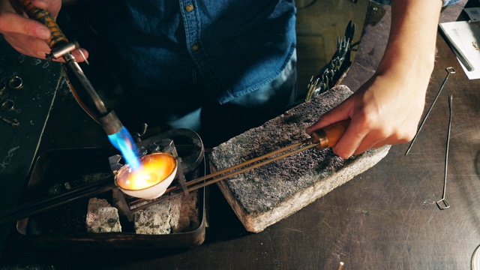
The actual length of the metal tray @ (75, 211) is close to 22 cm.
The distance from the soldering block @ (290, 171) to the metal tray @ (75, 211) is 27 cm.
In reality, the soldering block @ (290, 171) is 11 cm wide.
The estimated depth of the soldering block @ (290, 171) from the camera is 50 cm.
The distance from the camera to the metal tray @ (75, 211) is 49 cm.
